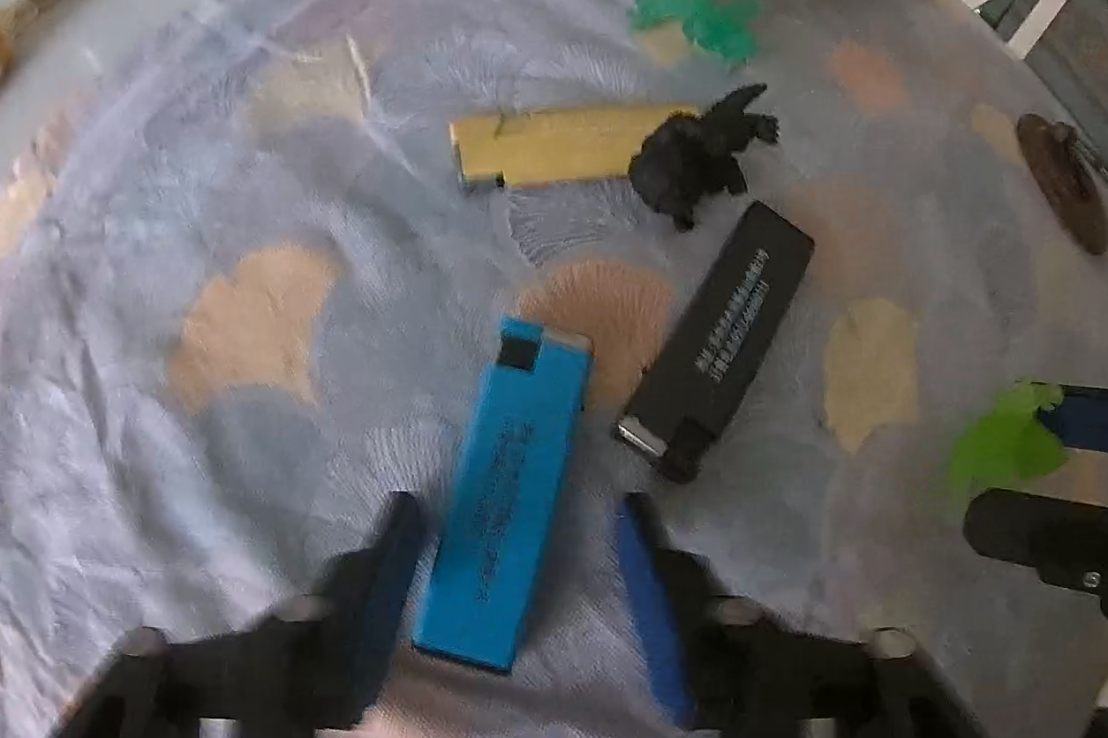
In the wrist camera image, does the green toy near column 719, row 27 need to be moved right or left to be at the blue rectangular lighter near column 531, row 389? Left
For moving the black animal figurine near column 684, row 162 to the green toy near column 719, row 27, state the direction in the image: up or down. Up
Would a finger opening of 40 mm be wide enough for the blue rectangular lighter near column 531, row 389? Yes
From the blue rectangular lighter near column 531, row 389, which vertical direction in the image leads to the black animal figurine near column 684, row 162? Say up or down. Up
